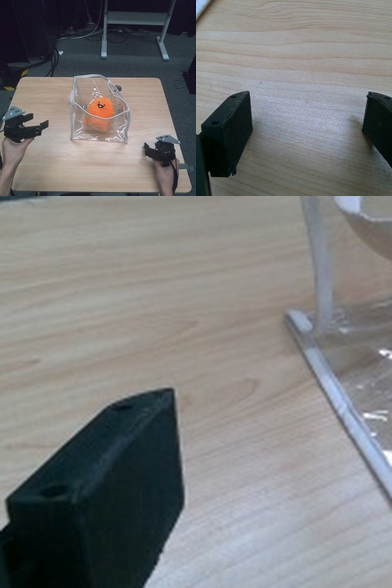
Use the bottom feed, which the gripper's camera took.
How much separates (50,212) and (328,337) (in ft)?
0.79

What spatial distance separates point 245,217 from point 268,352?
0.15m

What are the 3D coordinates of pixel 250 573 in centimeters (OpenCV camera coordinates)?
(2.7, 8.7, 26.1)

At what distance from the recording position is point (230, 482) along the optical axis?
11.57 inches

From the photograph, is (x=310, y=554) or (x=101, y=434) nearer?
(x=101, y=434)

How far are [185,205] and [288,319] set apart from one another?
15.8cm

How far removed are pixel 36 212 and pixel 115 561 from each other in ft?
1.39

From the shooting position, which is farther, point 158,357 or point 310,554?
point 158,357

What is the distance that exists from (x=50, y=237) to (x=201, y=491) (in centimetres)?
24.3

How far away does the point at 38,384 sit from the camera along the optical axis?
1.121ft

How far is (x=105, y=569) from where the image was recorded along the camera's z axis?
0.07 metres

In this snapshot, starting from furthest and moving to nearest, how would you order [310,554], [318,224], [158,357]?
[158,357], [318,224], [310,554]

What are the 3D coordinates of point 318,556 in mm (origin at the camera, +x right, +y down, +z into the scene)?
(60, 82, 263)

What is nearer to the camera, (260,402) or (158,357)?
(260,402)

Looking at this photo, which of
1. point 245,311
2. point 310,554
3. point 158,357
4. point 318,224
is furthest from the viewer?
point 245,311

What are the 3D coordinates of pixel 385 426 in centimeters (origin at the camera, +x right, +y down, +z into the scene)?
(11.3, 2.1, 31.1)

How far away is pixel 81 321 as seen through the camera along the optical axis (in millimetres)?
375

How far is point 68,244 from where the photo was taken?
1.401ft

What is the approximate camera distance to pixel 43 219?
44.8 cm

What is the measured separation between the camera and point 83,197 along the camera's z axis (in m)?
0.47

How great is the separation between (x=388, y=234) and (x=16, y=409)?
0.22m

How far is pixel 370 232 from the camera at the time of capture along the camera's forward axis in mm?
221

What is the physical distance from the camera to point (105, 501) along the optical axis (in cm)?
7.5
